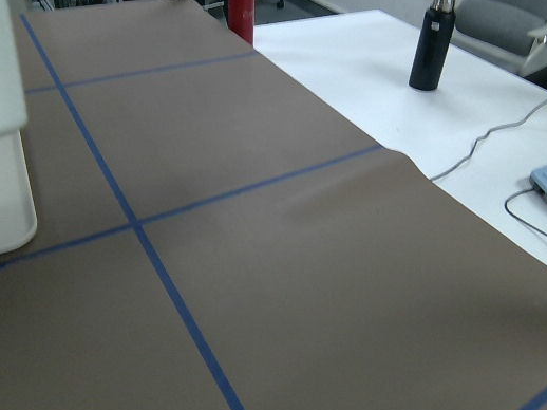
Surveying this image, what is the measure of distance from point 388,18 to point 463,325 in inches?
51.56

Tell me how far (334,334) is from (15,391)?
28.9cm

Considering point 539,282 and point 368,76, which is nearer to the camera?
point 539,282

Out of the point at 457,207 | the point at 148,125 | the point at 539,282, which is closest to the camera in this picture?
the point at 539,282

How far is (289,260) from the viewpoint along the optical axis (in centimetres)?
56.4

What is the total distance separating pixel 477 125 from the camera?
1.057m

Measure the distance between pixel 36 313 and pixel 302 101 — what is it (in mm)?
557

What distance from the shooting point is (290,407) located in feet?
1.406

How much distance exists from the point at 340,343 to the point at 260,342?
0.257ft

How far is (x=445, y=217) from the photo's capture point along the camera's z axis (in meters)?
0.640

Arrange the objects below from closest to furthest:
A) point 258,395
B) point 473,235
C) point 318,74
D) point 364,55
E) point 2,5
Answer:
1. point 2,5
2. point 258,395
3. point 473,235
4. point 318,74
5. point 364,55

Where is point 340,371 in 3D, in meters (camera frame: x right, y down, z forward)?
(0.062, 0.154, 0.458)

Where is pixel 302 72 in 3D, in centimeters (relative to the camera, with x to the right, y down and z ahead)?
(7.3, -33.1, 120.8)

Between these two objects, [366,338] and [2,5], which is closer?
[2,5]

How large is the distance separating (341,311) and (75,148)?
1.497ft

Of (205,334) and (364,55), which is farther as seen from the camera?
(364,55)

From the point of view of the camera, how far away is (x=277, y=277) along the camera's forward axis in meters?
0.543

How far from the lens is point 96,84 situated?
2.874 feet

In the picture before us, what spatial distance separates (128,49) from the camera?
1.005m

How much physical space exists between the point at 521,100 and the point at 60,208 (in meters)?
1.056

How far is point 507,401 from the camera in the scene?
1.451 ft

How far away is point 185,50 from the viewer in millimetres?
1019

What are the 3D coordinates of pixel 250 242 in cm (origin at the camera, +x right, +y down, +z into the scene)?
(-2.7, 4.4, 58.4)
